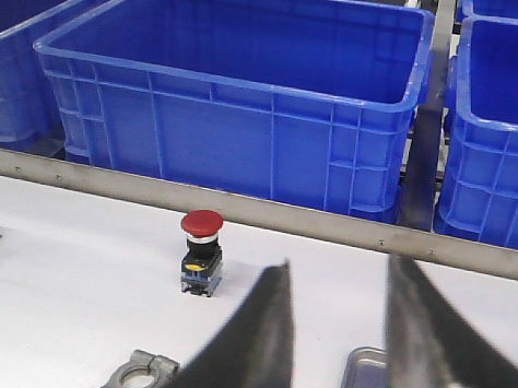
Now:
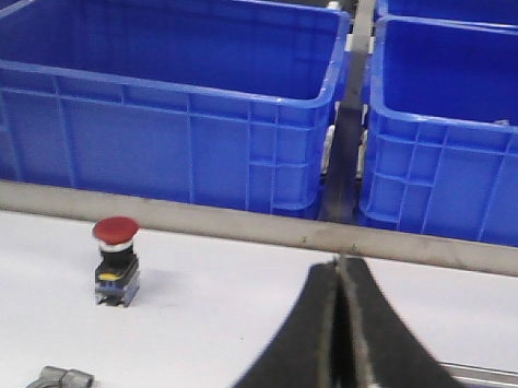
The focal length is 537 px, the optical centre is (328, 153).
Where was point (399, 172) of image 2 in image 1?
[484, 181]
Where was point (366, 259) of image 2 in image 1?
[445, 268]
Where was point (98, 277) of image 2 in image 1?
[185, 266]
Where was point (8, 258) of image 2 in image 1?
[101, 243]
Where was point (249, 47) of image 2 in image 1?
[330, 45]
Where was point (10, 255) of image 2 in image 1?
[103, 240]
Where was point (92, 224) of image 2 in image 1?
[179, 215]
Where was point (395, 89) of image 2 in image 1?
[480, 93]
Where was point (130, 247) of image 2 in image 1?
[215, 240]
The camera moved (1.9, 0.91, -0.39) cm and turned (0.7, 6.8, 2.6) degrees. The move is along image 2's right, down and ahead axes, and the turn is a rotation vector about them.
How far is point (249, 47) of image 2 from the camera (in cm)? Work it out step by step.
Same point in image 1: (330, 45)
Lens distortion: small
Without the rotation = (330, 45) rotated by (-0.7, -6.8, -2.6) degrees = (261, 53)
Parallax in x = 261 - 249 = 12 px
Pixels from centre = 261 - 328 = -67 px
Depth = (focal length * move right - pixels from centre * move ahead) / parallax = (537 * 1.9 - (-67) * (-0.39)) / 12 = (1020.3 - 26.13) / 12 = 994.17 / 12 = 82.8 cm
